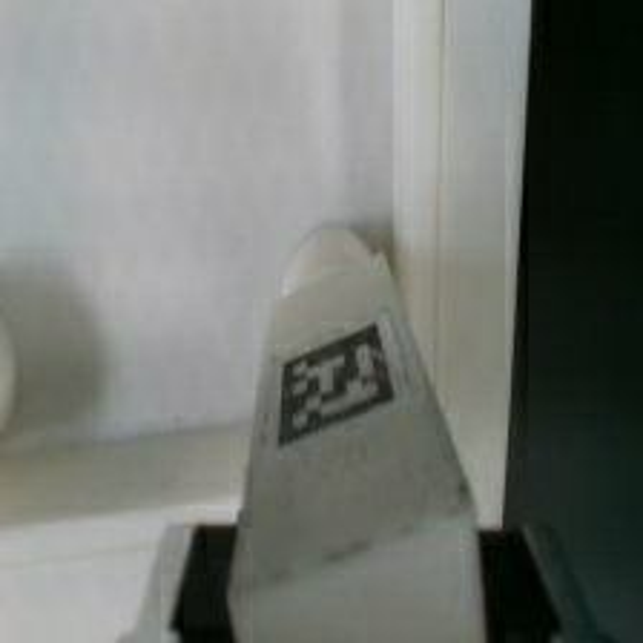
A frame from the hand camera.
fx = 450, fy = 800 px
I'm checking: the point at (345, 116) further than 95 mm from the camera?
yes

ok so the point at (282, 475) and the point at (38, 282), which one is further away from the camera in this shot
the point at (38, 282)

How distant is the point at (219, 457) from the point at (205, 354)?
19 mm

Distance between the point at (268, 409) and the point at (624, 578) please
162 mm

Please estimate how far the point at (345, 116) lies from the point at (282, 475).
80 mm

